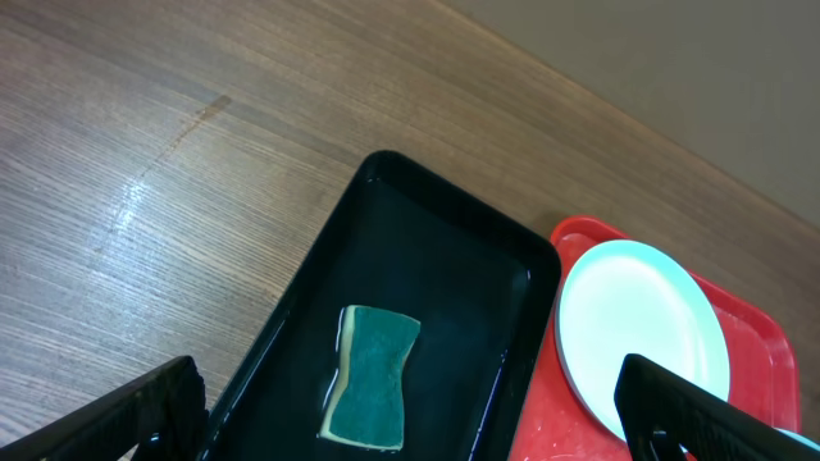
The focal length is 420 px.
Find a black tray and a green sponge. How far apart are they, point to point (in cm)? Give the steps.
Black tray: at (419, 255), depth ≈ 35.0 cm
Green sponge: at (363, 423), depth ≈ 22.4 cm
Difference in the image plane ≈ 9.0 cm
Depth difference = 35.0 - 22.4 = 12.6 cm
Straight-line distance = sqrt(difference in the image plane^2 + depth difference^2) = sqrt(9.0^2 + 12.6^2) = 15.5 cm
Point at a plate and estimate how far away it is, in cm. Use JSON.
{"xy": [633, 306], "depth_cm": 39.9}
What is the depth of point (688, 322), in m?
0.40
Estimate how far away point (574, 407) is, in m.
0.35
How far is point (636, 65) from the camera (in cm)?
45.2
